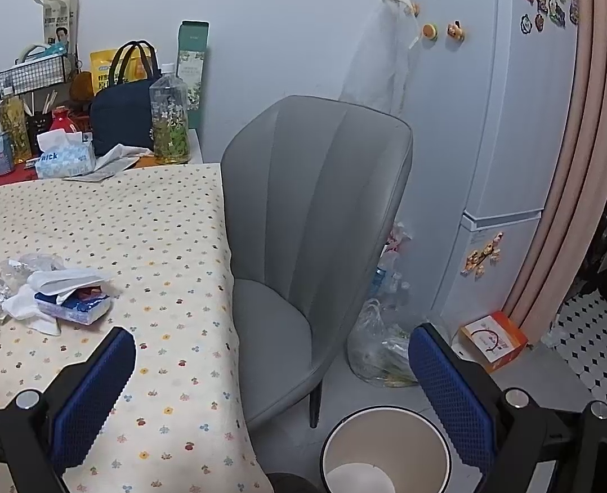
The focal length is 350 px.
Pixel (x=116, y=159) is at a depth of 73.8 centimeters.
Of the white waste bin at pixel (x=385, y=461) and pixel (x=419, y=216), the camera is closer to the white waste bin at pixel (x=385, y=461).
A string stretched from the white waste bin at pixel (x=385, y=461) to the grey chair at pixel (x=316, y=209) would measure 61.8 centimeters.
